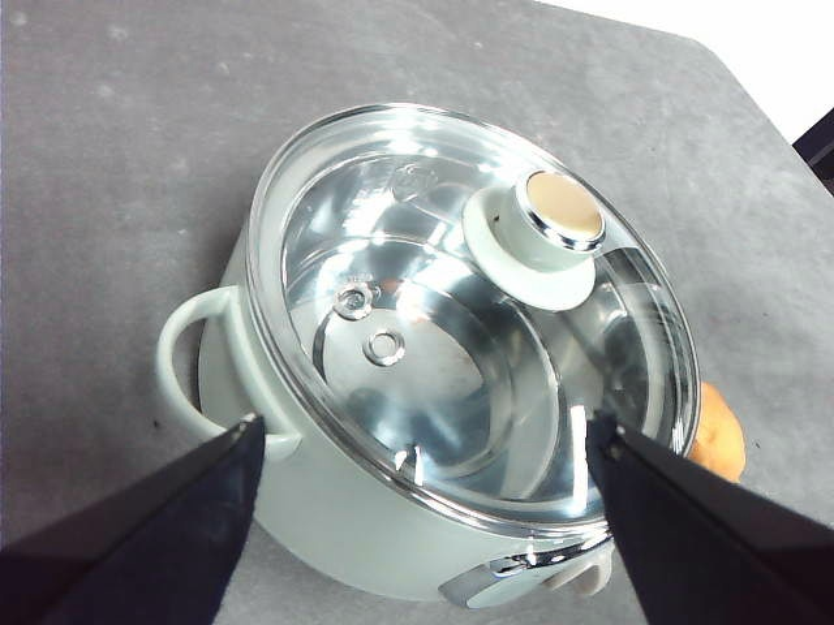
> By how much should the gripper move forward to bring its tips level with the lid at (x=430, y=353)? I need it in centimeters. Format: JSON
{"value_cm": 25.5}
